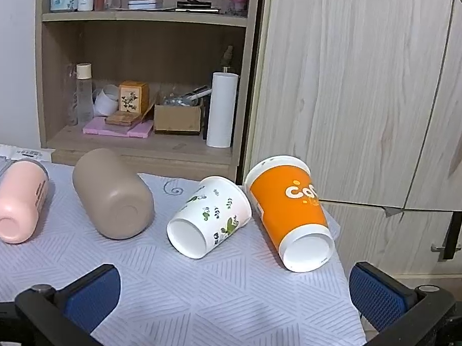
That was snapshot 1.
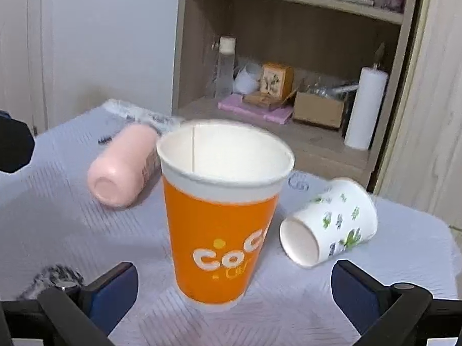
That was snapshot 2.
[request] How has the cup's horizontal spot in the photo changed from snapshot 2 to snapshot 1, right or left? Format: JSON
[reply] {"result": "left"}
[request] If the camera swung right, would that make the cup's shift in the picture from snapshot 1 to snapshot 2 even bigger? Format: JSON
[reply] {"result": "no"}
